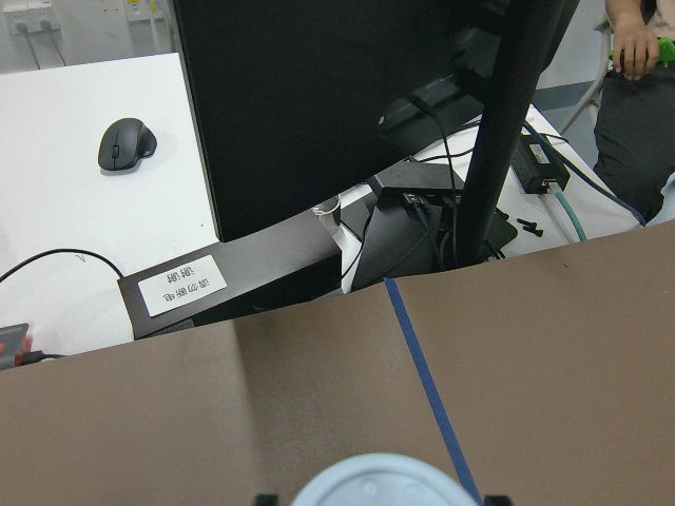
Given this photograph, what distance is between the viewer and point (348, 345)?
42.3cm

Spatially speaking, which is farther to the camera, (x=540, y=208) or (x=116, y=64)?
(x=116, y=64)

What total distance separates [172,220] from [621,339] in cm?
53.8

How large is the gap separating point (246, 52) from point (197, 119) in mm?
58

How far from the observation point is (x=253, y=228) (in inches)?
17.98

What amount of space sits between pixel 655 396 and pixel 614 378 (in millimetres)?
33

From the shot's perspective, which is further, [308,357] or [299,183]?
[299,183]

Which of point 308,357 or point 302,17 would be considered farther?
point 308,357

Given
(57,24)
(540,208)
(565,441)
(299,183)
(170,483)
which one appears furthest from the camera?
(57,24)

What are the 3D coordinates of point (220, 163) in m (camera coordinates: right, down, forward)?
(-0.091, -0.068, 0.379)

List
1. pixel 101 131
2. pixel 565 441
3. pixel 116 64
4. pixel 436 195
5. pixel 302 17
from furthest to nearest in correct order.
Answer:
1. pixel 116 64
2. pixel 101 131
3. pixel 436 195
4. pixel 565 441
5. pixel 302 17

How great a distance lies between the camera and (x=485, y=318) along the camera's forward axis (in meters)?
0.44

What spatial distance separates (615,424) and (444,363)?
13.8 centimetres

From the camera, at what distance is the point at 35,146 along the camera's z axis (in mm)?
750

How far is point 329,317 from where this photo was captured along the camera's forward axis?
17.33 inches

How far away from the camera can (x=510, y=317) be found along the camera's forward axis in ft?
1.46

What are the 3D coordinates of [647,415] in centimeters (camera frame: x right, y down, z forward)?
(24.6, 13.1, 38.8)

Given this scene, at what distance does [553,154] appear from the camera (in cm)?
69.6

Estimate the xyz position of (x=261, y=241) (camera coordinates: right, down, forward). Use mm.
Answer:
(-87, -11, 544)

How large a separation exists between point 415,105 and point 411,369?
254mm

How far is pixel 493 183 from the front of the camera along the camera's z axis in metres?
0.50

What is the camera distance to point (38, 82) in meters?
0.86

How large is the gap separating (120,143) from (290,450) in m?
0.54
